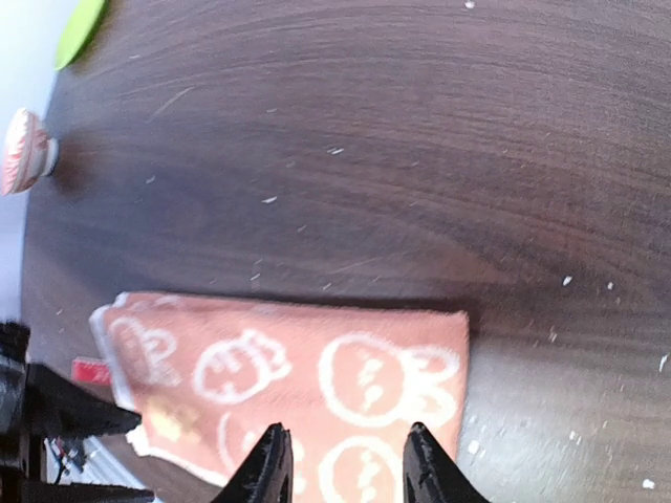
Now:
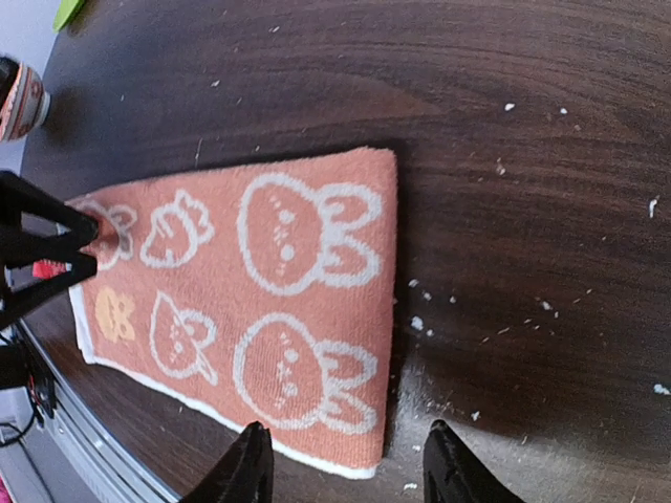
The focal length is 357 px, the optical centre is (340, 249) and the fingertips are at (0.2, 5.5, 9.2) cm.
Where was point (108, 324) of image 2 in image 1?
[164, 425]
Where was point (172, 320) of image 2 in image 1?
[242, 437]
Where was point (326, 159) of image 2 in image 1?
[411, 323]
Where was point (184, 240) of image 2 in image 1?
[252, 374]
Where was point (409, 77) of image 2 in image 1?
[482, 241]
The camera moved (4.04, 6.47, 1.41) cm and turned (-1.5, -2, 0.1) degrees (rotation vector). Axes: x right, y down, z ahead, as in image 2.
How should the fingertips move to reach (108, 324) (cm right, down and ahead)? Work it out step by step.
Match in image 1: (164, 425)
Lens distortion: too large to triangulate
Depth by eye ≈ 20.9 cm
Right of the camera ≈ -16.3 cm
Down from the camera ≈ 5.3 cm
Offset = (right, down, depth) - fingertips = (-16.3, 5.3, 20.9) - (0.2, 5.5, 9.2) = (-16.5, -0.2, 11.7) cm
Would closing now pinch that exact spot? no
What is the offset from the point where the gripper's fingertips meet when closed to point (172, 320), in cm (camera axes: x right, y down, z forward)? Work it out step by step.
Match in image 1: (242, 437)
Lens distortion: too large to triangulate
Depth by eye ≈ 17.4 cm
Right of the camera ≈ -9.0 cm
Down from the camera ≈ 3.8 cm
Offset = (right, down, depth) - fingertips = (-9.0, 3.8, 17.4) - (0.2, 5.5, 9.2) = (-9.2, -1.7, 8.2) cm
Would closing now pinch that exact spot? no
